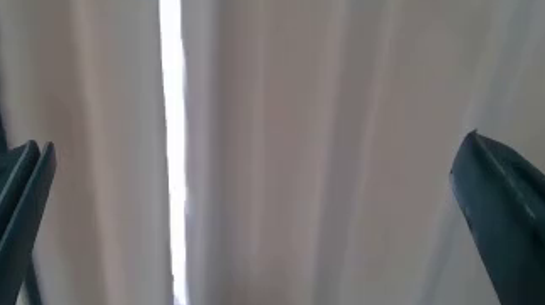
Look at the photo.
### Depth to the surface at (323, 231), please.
83.2 cm

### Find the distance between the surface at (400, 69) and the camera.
74.0 cm

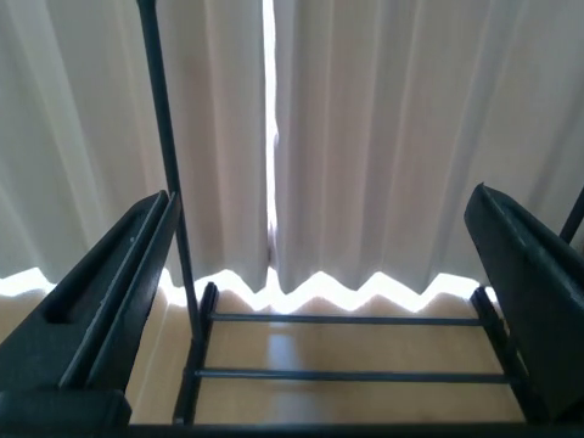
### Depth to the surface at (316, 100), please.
80.8 cm

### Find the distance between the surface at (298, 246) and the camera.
101.0 cm

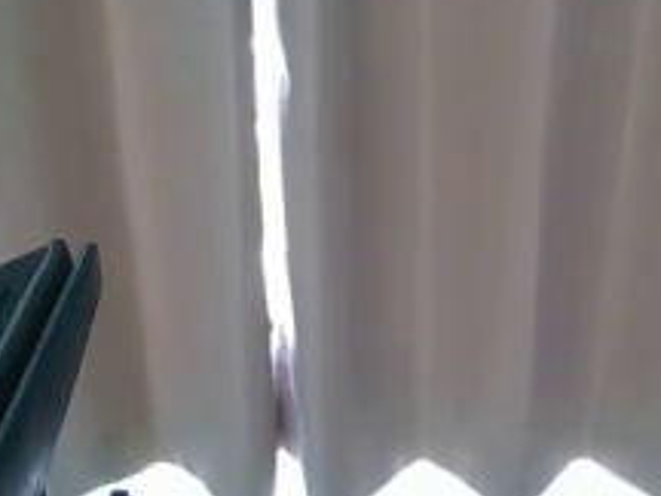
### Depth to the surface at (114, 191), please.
85.0 cm

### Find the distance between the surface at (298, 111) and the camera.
74.5 cm

